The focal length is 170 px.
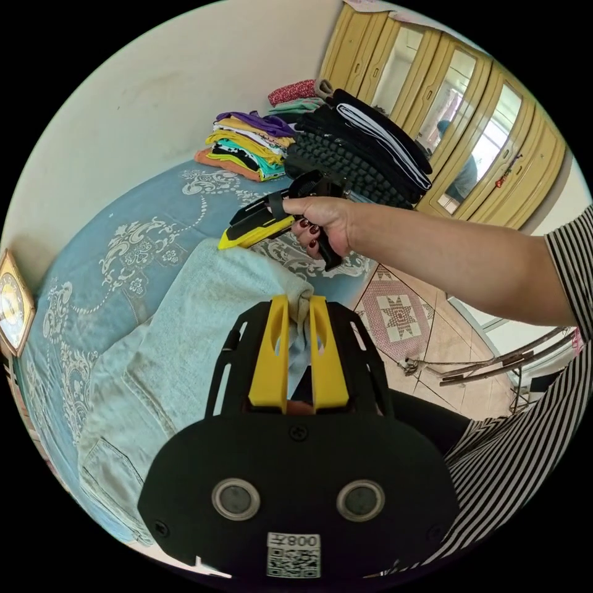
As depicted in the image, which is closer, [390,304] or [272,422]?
[272,422]

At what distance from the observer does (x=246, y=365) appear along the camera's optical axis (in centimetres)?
7.4

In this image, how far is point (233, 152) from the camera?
1.593 feet

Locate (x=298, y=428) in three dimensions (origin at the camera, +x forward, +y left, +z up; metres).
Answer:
(0.049, 0.000, -0.042)

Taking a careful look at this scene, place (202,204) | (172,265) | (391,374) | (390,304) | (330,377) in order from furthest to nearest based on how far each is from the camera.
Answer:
1. (390,304)
2. (391,374)
3. (202,204)
4. (172,265)
5. (330,377)

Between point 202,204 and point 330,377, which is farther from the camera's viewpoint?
point 202,204

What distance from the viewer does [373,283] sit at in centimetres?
111.9

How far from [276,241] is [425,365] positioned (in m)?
1.113

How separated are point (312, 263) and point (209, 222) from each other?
1.020ft

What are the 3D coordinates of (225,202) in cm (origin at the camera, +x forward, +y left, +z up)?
(46.8, 23.0, 31.5)

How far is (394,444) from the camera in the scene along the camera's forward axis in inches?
1.60

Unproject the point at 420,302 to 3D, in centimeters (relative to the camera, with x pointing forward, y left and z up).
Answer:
(116.0, -95.5, -0.6)

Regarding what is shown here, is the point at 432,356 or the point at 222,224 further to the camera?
the point at 432,356

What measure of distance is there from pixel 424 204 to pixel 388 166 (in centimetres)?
105.2

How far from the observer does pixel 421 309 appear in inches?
44.63

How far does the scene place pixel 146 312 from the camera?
0.283 m

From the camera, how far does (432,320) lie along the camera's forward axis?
1119 millimetres

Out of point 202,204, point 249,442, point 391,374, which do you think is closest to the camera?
point 249,442

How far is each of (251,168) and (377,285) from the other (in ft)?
3.313

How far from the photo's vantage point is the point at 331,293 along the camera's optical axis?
1.233ft

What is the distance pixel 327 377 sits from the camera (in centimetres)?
7.0

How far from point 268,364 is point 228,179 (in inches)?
28.52

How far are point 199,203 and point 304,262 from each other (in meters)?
0.402
